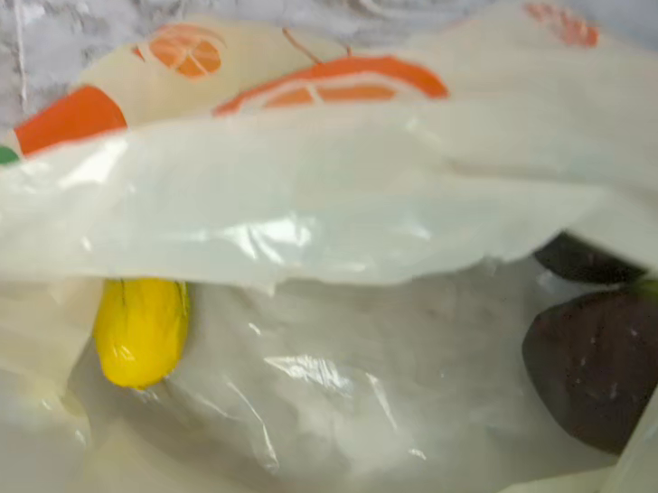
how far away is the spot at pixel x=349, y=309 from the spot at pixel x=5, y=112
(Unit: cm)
24.6 centimeters
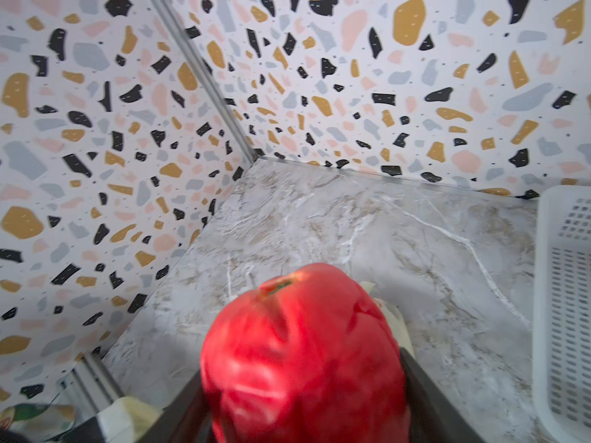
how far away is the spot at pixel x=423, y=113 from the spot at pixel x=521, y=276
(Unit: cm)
34.1 centimeters
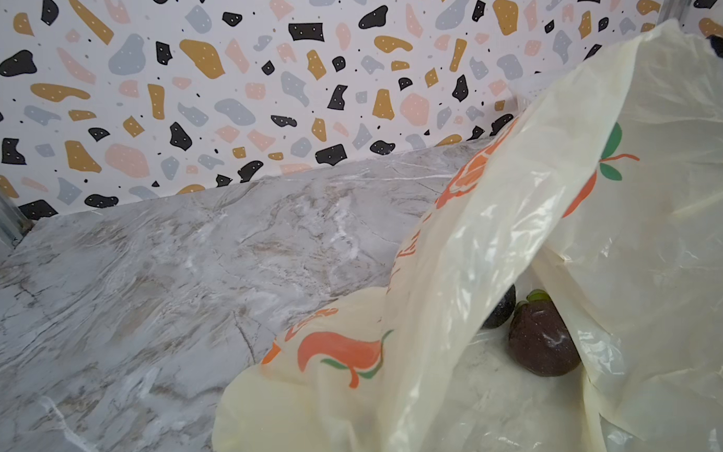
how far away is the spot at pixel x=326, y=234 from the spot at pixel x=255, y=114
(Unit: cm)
25.8 centimeters
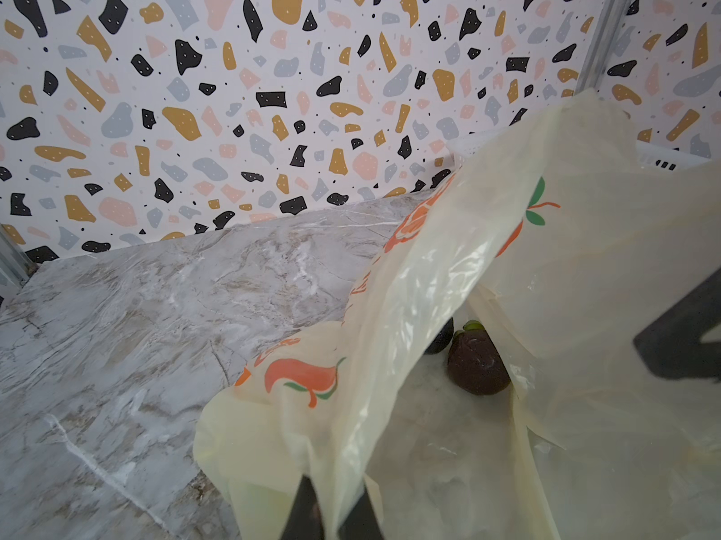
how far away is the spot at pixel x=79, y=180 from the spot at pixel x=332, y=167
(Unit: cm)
45.9 centimeters
